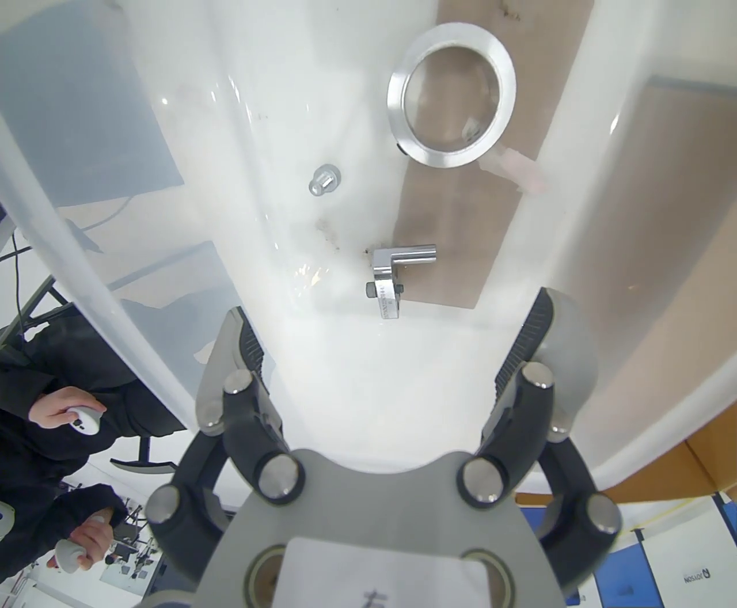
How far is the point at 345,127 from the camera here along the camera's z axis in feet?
0.413

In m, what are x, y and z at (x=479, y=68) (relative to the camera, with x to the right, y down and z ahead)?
(0.039, -0.089, 0.107)

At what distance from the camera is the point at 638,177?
120mm

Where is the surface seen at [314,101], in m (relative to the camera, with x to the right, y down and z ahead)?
(-0.030, -0.085, 0.120)

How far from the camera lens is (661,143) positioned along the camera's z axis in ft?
0.354

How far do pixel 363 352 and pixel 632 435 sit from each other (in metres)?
0.169

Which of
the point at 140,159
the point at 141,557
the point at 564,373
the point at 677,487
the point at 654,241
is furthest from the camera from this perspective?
the point at 141,557

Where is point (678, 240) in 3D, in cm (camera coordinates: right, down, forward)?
(11.2, -1.9, 9.9)

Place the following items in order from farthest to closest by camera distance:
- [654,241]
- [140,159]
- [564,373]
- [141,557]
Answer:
[141,557] > [140,159] > [654,241] > [564,373]

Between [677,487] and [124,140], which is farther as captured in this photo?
[677,487]

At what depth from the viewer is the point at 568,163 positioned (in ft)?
0.426

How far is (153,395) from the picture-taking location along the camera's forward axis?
2.310ft

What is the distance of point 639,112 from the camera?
112mm

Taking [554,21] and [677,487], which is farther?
[677,487]

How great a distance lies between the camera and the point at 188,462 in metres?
0.072

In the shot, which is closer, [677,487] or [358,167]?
[358,167]

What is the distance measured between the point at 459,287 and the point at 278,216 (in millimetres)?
120

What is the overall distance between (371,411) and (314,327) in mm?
132

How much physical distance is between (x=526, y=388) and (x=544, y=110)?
117 millimetres

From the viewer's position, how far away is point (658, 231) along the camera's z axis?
0.109 m

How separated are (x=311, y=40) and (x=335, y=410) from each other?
0.301 m

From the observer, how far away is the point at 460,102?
11.6 centimetres

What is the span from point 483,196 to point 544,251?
0.171ft
